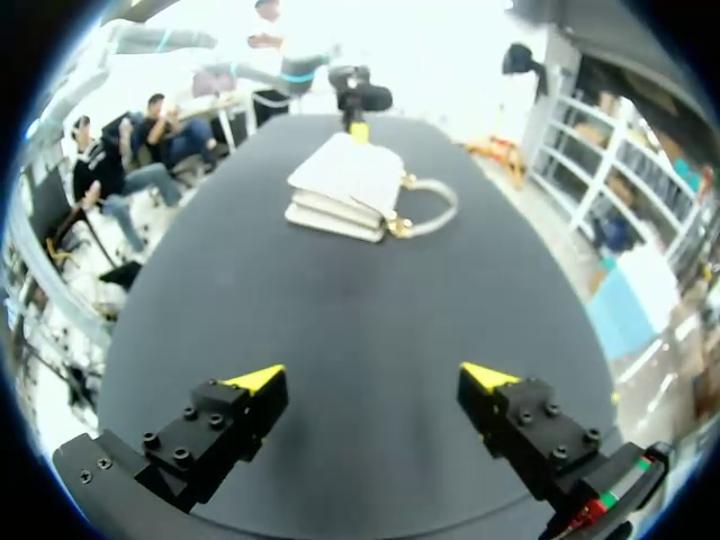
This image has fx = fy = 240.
From the camera's point of view, which is nearer: the bag located at 343,185 or point 260,432? Return JSON. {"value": "point 260,432"}
From the camera's point of view, is point 390,186 more than 70 centimetres away? Return JSON. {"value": false}
10 centimetres: is point 395,423 farther than that from the camera? Return JSON. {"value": true}
What's the z-distance of point 358,466 from the camera, in centimetres? Return JSON. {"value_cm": 14.6}
Order point 421,433 and point 380,210 by distance to the camera: which is closest? Return JSON. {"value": "point 421,433"}
distance from camera to point 474,430, in centimetres? Return JSON. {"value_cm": 17.0}
Estimate the true distance between point 358,466 and the bag located at 343,185. (Unit: centimetres) Return JSON. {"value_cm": 29.7}
